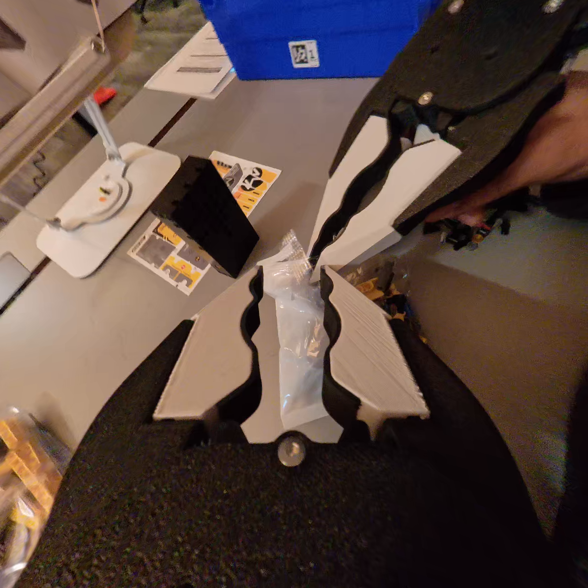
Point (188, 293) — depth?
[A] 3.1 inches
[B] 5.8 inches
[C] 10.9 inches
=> [C] 10.9 inches
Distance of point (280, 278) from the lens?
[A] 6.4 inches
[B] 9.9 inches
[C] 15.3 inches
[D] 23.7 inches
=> [A] 6.4 inches
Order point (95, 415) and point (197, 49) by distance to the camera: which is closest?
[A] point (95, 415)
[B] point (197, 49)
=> [A] point (95, 415)
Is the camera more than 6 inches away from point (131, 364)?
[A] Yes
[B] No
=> [A] Yes
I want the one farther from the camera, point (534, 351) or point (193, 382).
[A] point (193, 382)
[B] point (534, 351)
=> [B] point (534, 351)
